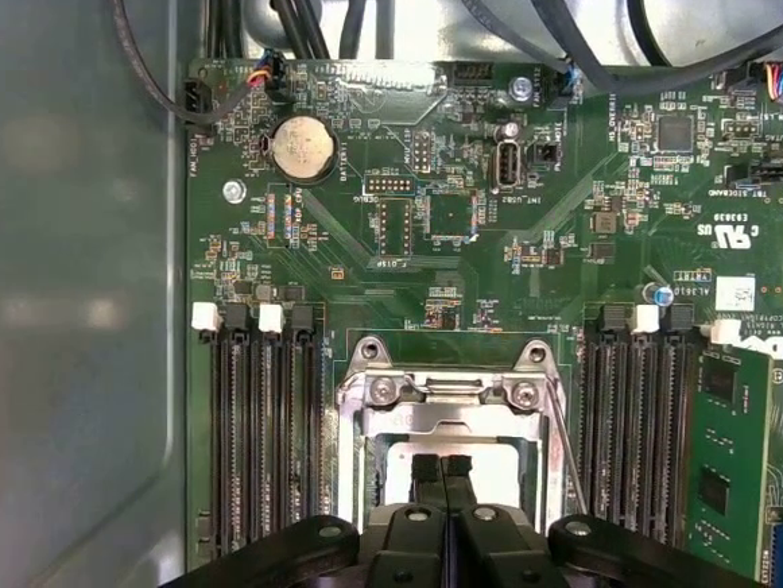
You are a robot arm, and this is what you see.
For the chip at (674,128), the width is 1 cm.
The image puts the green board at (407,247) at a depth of 18 cm.
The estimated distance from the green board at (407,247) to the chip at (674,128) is 10 cm.
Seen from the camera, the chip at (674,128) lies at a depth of 18 cm.
